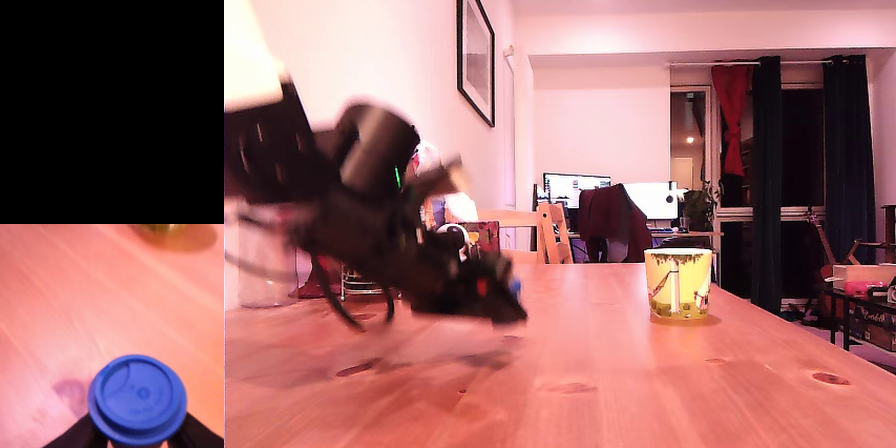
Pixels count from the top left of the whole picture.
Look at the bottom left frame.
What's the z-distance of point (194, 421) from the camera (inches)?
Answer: About 3.9 in from the camera.
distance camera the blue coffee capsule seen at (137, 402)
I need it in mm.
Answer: Roughly 93 mm.
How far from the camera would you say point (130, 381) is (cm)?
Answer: I'd say 9.9 cm.
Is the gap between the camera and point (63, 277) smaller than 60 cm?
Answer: yes
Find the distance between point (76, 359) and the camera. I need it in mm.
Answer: Somewhere near 181 mm.
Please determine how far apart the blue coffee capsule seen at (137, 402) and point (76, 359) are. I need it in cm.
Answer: approx 9.5 cm
